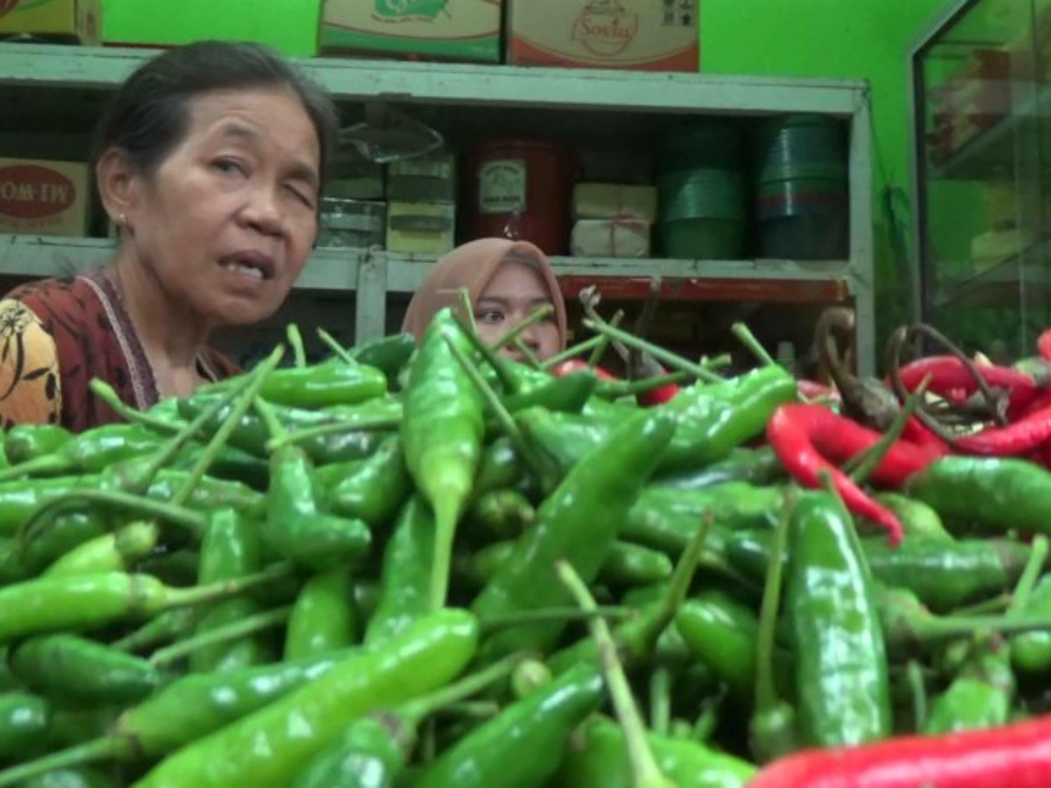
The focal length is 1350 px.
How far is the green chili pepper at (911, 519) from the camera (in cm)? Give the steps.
Edges: (877, 494), (952, 539)
Physical size ≈ 4.8 cm
Size in the image = √((952 − 877)² + (539 − 494)²) = 87 px
Distance from the camera = focal length × physical size / size in the image = 1350 × 4.8 / 87 = 74.5 cm
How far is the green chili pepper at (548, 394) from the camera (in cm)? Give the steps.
Edges: (506, 405), (599, 379)
Physical size ≈ 5.6 cm
Size in the image = √((599 − 506)² + (405 − 379)²) = 97 px
Distance from the camera = focal length × physical size / size in the image = 1350 × 5.6 / 97 = 77.9 cm
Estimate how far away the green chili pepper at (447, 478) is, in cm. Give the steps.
Edges: (457, 322), (429, 609)
Physical size ≈ 15.0 cm
Size in the image = √((457 − 429)² + (609 − 322)²) = 288 px
Distance from the camera = focal length × physical size / size in the image = 1350 × 15.0 / 288 = 70.3 cm
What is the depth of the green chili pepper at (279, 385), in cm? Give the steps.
Edges: (194, 398), (387, 379)
Physical size ≈ 13.4 cm
Size in the image = √((387 − 194)² + (398 − 379)²) = 194 px
Distance from the camera = focal length × physical size / size in the image = 1350 × 13.4 / 194 = 93.2 cm
